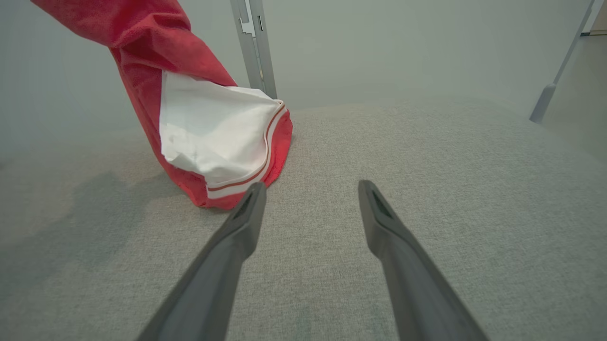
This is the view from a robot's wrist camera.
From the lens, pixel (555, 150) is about 27 centimeters away.
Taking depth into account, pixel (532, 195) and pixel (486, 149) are 8 centimeters apart.
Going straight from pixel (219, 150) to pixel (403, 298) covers 18 centimeters.
